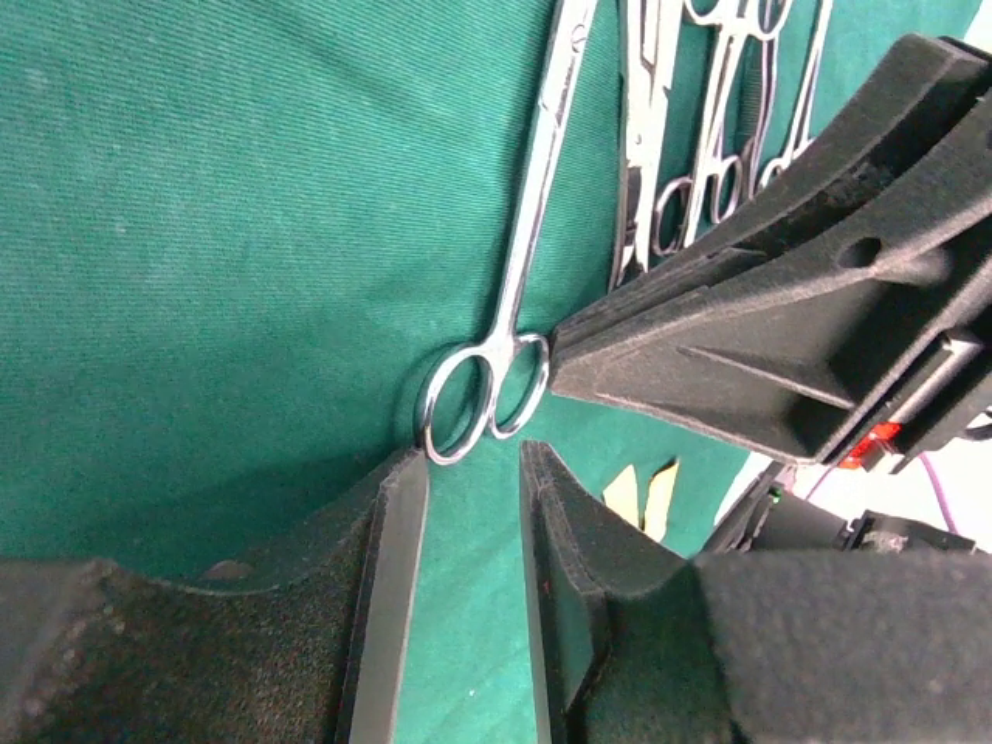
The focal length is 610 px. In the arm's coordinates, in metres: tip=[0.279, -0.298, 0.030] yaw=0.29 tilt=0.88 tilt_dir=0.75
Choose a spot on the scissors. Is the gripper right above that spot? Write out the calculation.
Scissors: pixel (501, 347)
Where the gripper would land: (452, 444)
Gap right in the picture ≈ 0.017 m
Gap up in the picture ≈ 0.020 m
Picture right, in the arm's axes = (cos(yaw), sin(yaw)) = (cos(0.29), sin(0.29)) = (0.958, 0.286)
Picture up, in the arm's axes = (-sin(yaw), cos(yaw)) = (-0.286, 0.958)
Move = gap right × picture right + gap up × picture up = 0.017 × (0.958, 0.286) + 0.020 × (-0.286, 0.958) = (0.011, 0.024) m
Target = tip + move = (0.279, -0.298) + (0.011, 0.024) = (0.290, -0.274) m
Length of the move = √(0.011² + 0.024²) = 0.026 m
Lined up (within 0.02 m)? 0.026 ≥ 0.02, so no
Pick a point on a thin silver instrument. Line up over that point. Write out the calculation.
Thin silver instrument: pixel (653, 55)
Where the gripper would land: (452, 444)
Gap right in the picture ≈ 0.075 m
Gap up in the picture ≈ 0.085 m
Picture right, in the arm's axes = (cos(yaw), sin(yaw)) = (cos(0.29), sin(0.29)) = (0.958, 0.286)
Picture up, in the arm's axes = (-sin(yaw), cos(yaw)) = (-0.286, 0.958)
Move = gap right × picture right + gap up × picture up = 0.075 × (0.958, 0.286) + 0.085 × (-0.286, 0.958) = (0.048, 0.103) m
Target = tip + move = (0.279, -0.298) + (0.048, 0.103) = (0.327, -0.195) m
Length of the move = √(0.048² + 0.103²) = 0.114 m
Already lined up (within 0.02 m)? 0.114 ≥ 0.02, so no
